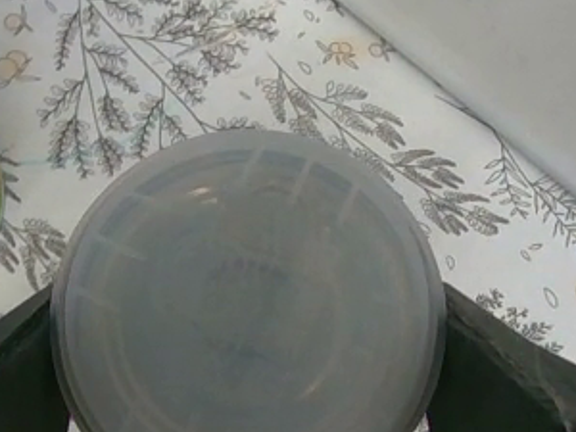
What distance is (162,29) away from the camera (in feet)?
0.97

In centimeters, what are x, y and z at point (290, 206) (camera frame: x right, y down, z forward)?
(0.0, -0.2, 12.8)

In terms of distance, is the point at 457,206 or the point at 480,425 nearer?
the point at 480,425

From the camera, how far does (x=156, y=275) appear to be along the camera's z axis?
123 millimetres

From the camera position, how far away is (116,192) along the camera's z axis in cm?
12.8

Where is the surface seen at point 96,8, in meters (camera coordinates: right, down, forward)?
(-0.076, -0.082, 0.294)

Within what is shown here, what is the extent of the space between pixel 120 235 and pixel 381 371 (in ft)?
0.16

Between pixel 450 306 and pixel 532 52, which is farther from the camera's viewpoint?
pixel 532 52

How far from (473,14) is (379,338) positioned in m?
0.17

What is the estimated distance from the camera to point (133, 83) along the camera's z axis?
0.29 m

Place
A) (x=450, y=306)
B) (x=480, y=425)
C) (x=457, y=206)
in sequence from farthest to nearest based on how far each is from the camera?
1. (x=457, y=206)
2. (x=450, y=306)
3. (x=480, y=425)

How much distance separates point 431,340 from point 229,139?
4.8 cm

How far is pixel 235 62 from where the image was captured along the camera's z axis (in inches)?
11.60

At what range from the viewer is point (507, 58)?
0.26 meters

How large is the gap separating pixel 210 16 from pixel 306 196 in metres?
0.19

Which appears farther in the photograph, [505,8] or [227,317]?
[505,8]

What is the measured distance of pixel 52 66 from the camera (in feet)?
0.93

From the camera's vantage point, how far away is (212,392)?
11.6 cm

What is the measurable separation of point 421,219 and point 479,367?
0.600 ft

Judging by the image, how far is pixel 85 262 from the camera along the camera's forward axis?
0.12m

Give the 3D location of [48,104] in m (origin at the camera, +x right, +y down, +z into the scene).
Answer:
(-0.091, -0.042, 0.280)

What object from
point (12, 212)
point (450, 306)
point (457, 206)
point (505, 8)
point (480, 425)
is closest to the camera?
point (480, 425)

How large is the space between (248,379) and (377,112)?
0.641 feet
